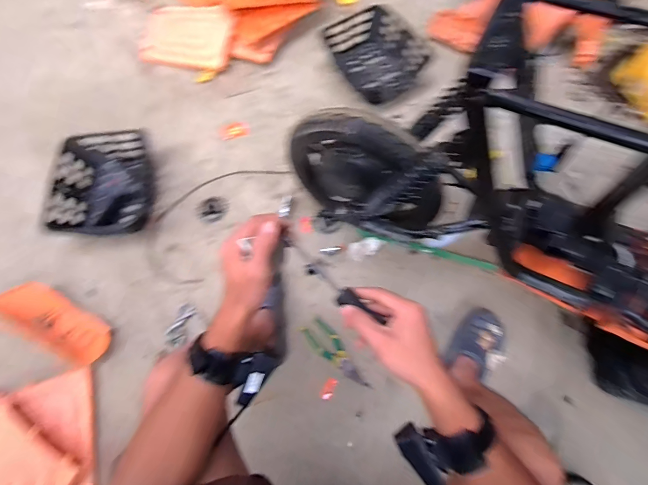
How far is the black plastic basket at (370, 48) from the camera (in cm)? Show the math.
Opposite edges: (352, 13), (406, 91)
True size ≈ 32.6 cm
Size in pixels = √((406 − 352)² + (91 − 13)²) = 95 px
Focal length ≈ 330 px
Distance = focal length × true size / size in pixels = 330 × 32.6 / 95 = 113.2 cm
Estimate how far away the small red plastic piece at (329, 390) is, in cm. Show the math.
Opposite edges: (334, 378), (323, 399)
True size ≈ 5.9 cm
Size in pixels = √((334 − 323)² + (399 − 378)²) = 24 px
Distance = focal length × true size / size in pixels = 330 × 5.9 / 24 = 81.1 cm
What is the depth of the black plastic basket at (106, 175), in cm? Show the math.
Opposite edges: (48, 188), (157, 187)
True size ≈ 32.2 cm
Size in pixels = √((157 − 48)² + (188 − 187)²) = 109 px
Distance = focal length × true size / size in pixels = 330 × 32.2 / 109 = 97.5 cm
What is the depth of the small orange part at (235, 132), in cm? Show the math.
Opposite edges: (220, 134), (249, 127)
True size ≈ 10.2 cm
Size in pixels = √((249 − 220)² + (134 − 127)²) = 30 px
Distance = focal length × true size / size in pixels = 330 × 10.2 / 30 = 112.2 cm
